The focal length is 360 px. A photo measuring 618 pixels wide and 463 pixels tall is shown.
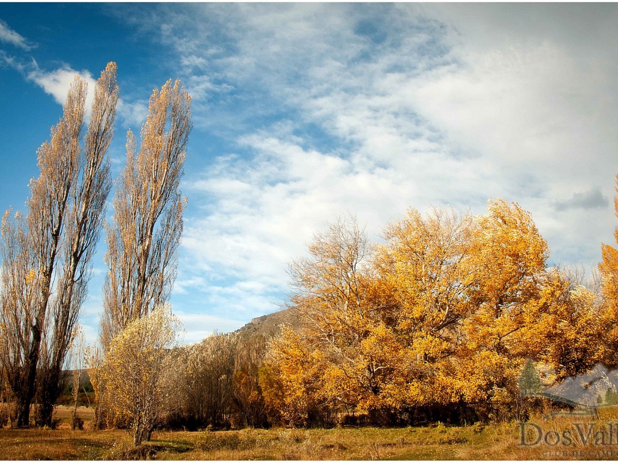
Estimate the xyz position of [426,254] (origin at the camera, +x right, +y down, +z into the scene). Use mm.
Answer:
(6917, 1380, 21477)

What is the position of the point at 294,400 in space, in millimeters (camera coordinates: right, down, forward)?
(-850, 10199, 21848)

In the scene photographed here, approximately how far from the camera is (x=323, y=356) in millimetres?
20769

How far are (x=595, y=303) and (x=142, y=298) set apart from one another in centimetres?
3170

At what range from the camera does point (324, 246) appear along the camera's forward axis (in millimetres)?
22398

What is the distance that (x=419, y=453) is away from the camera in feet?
36.1

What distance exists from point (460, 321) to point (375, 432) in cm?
820

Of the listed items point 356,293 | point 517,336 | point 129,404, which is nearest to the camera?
point 129,404

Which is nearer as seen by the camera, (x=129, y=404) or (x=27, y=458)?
(x=27, y=458)

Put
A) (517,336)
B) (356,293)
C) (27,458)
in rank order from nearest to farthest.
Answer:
(27,458) → (517,336) → (356,293)

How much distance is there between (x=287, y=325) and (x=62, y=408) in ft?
95.2

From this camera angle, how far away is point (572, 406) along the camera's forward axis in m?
17.4

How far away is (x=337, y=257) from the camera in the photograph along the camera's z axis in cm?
2217

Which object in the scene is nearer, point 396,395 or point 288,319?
point 396,395

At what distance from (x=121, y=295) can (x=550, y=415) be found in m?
21.1

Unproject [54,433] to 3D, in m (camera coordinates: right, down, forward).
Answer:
(-10.76, 8.57, 15.26)

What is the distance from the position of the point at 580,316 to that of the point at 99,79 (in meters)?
30.9

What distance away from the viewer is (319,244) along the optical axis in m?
22.6

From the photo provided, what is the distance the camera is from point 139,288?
64.6 ft

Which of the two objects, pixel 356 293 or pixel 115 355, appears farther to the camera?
pixel 356 293

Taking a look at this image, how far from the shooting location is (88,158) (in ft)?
74.0

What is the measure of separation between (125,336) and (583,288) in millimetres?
29228

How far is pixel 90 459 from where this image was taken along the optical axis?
10431 millimetres
